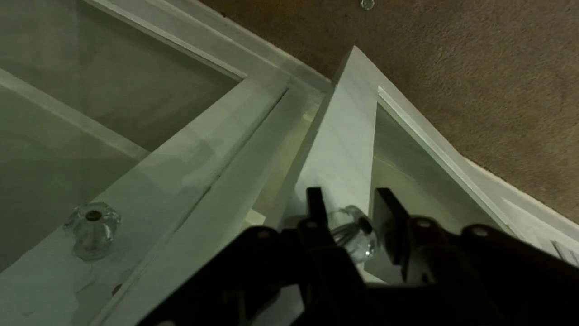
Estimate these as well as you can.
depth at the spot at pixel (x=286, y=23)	0.629 m
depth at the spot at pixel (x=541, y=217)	0.659 m
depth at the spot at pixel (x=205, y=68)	0.552 m
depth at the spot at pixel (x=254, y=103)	0.464 m
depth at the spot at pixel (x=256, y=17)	0.637 m
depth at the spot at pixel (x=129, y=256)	0.223 m
